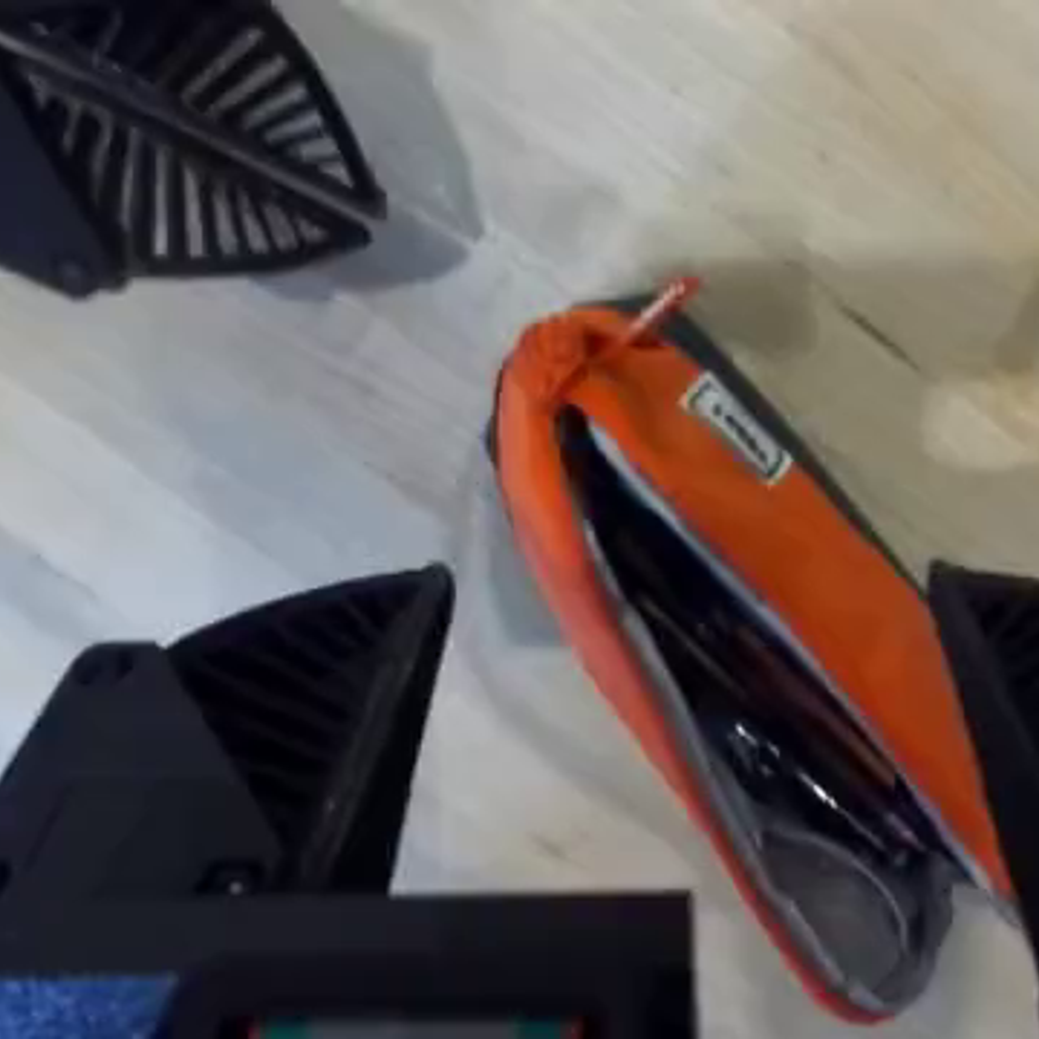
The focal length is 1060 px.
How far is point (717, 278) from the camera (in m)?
0.340
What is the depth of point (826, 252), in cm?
33.8
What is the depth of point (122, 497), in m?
0.354
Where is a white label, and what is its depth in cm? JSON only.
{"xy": [711, 402], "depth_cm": 28.5}
